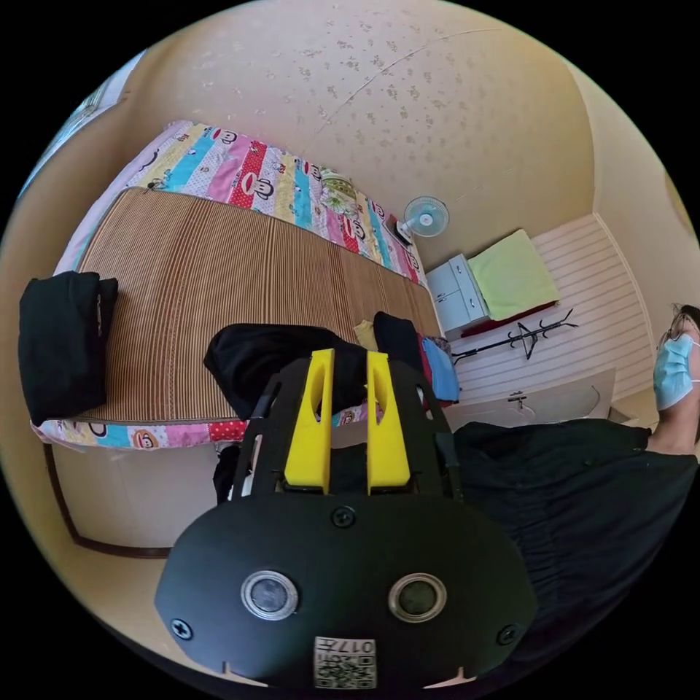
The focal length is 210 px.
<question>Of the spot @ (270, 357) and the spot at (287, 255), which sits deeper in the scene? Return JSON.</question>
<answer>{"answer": "spot at (287, 255)"}</answer>
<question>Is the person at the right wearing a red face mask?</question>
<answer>No, the face mask is light blue.</answer>
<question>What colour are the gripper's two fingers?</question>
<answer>Bright yellow</answer>
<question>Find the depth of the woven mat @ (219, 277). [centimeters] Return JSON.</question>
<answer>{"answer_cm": 54.8}</answer>
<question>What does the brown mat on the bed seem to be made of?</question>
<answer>It seems to be made of thin strips of bamboo.</answer>
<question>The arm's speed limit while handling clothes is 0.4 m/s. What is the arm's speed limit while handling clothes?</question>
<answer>0.4 m/s</answer>
